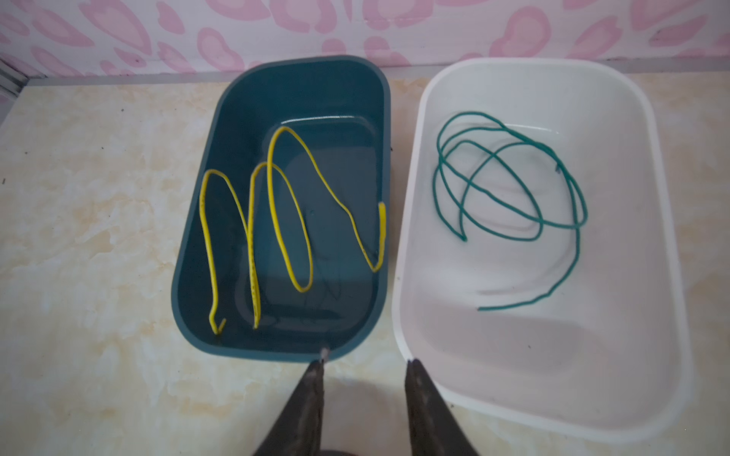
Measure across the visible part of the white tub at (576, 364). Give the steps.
Real size ≈ 24.4 cm
Edge pixels: (534, 426), (567, 60)
Size in the image = √((567 - 534)² + (426 - 60)²) = 367 px
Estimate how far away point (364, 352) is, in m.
0.222
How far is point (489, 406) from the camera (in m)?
0.144
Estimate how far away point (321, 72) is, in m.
0.247
